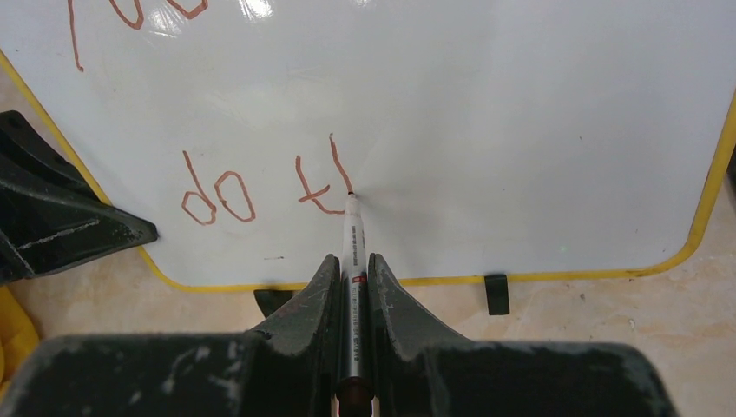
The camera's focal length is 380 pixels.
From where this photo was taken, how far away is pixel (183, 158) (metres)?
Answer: Roughly 0.221 m
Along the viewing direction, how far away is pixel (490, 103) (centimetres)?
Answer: Roughly 17.3 cm
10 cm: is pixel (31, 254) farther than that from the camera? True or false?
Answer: True
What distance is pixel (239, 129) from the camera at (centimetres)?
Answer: Roughly 20.3 cm
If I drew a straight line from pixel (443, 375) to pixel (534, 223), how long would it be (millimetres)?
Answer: Roughly 193 mm
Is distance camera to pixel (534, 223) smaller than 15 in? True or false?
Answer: True
